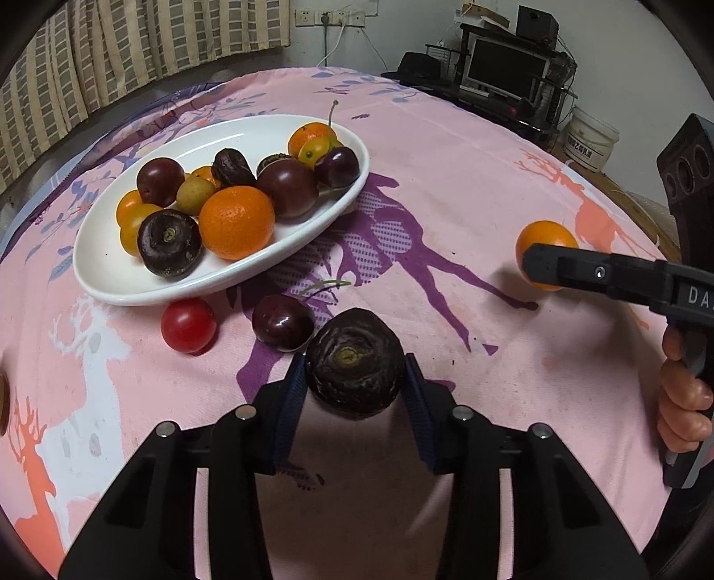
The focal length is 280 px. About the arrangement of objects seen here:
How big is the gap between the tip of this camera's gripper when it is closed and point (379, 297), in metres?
0.042

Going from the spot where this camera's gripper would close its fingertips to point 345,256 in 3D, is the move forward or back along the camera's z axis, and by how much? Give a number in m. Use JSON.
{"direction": "forward", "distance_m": 0.035}

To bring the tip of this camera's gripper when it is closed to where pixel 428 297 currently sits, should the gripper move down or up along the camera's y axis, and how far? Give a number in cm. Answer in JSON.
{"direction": "up", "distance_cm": 3.3}

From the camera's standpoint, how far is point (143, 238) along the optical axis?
0.123m

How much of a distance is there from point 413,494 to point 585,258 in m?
0.124

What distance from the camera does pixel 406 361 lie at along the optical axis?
0.373 ft

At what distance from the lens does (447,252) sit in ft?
0.574

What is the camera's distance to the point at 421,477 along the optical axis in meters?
0.095

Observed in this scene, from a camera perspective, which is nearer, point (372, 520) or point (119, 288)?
point (372, 520)

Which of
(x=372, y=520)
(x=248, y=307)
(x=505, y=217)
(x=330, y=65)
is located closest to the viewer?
(x=372, y=520)

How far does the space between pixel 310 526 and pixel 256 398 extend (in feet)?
0.198

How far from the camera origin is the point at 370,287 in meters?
0.157

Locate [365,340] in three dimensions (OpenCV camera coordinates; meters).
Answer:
(0.005, 0.019, 0.112)

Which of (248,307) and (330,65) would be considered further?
(330,65)

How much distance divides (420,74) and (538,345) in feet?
4.200

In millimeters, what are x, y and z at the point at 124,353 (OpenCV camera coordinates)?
(-136, 36, 119)

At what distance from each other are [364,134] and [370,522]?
34.4 cm

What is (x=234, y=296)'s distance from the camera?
148 mm

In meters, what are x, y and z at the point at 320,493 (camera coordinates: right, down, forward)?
(-0.014, 0.082, 0.091)

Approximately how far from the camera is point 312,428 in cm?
10.9

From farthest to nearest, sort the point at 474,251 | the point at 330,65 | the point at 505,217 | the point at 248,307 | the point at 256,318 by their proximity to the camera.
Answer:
the point at 330,65 → the point at 505,217 → the point at 474,251 → the point at 248,307 → the point at 256,318

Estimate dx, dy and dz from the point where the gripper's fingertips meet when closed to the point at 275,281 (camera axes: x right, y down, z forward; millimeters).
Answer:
(-45, -42, 24)

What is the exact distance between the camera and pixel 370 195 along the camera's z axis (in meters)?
0.207

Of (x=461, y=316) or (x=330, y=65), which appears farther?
(x=330, y=65)

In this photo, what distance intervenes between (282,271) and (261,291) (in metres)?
0.017

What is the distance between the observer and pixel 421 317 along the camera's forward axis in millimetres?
146

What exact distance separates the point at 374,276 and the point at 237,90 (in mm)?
593
